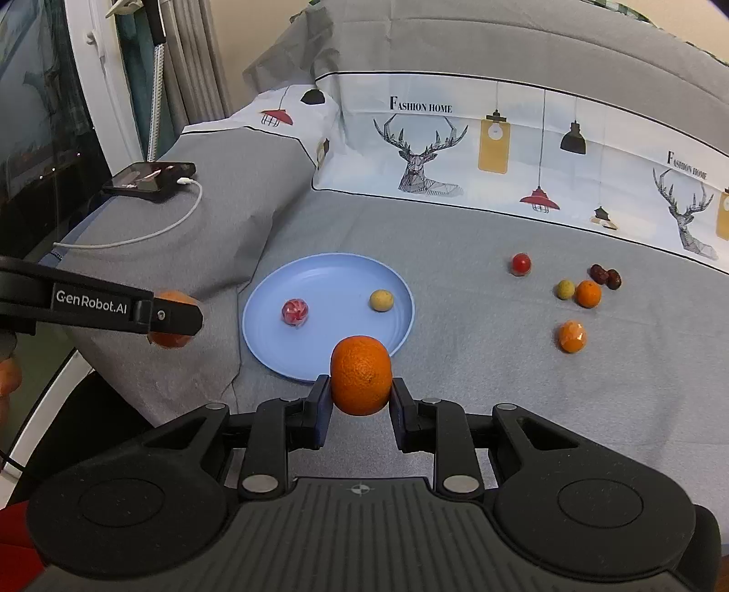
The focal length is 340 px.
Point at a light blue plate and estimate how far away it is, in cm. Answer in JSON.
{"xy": [335, 284], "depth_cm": 44.5}
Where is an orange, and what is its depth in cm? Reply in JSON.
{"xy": [360, 366], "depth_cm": 12.8}
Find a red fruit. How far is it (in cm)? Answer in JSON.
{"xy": [520, 264], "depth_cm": 43.8}
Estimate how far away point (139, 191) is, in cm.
35.2
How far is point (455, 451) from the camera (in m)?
0.07
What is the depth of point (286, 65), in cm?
69.3
